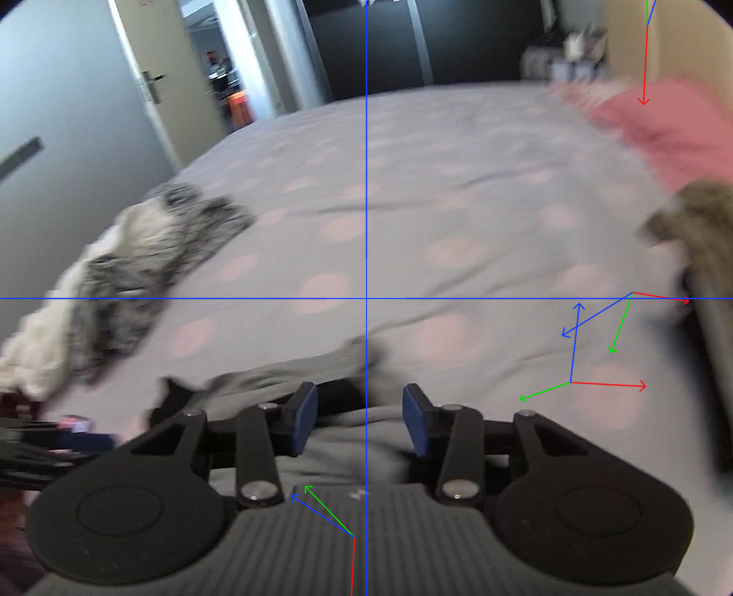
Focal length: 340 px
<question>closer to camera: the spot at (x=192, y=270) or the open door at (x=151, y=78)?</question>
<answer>The spot at (x=192, y=270).</answer>
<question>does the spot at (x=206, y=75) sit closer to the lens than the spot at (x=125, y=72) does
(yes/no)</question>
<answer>No.</answer>
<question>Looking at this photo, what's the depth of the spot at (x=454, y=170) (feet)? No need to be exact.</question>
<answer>2 feet.</answer>
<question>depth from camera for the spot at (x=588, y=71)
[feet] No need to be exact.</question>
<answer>4 feet.</answer>
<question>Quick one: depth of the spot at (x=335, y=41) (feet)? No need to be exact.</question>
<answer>6 feet.</answer>
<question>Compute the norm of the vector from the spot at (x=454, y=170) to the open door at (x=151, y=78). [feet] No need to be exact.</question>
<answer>7 feet.</answer>
